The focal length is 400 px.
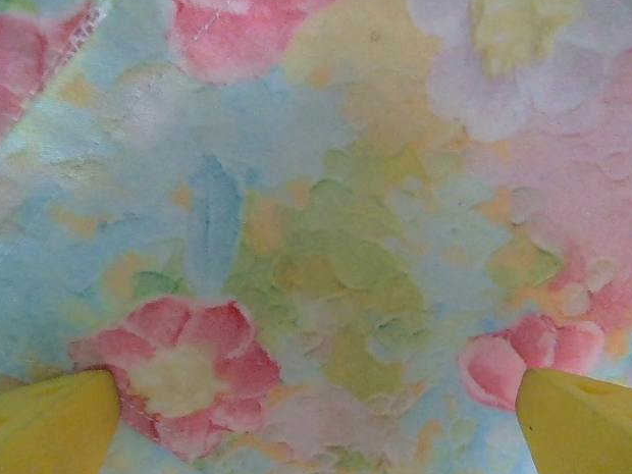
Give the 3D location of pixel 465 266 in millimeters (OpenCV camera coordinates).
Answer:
(38, 8, 102)

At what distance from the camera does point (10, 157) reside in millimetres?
75

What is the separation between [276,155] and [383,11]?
36 mm

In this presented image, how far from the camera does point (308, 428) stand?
0.11m

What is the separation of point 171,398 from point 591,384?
94 millimetres

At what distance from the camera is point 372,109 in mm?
85

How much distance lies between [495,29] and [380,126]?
3.2 centimetres

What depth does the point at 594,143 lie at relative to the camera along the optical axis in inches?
3.84

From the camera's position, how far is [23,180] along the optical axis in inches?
3.03

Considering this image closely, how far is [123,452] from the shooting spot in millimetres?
101

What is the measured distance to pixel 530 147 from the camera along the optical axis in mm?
95

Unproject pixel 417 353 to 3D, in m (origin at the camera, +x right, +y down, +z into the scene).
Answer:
(0.027, 0.031, 0.107)

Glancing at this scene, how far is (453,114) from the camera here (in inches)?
3.49

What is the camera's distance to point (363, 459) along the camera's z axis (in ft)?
0.38

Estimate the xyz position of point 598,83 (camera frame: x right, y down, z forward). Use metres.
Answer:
(0.066, -0.036, 0.093)

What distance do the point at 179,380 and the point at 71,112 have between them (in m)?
0.06

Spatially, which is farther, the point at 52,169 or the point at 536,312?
the point at 536,312

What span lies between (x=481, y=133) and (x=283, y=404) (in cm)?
8.3

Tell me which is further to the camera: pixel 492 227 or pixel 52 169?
pixel 492 227

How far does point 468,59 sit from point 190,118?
60 millimetres
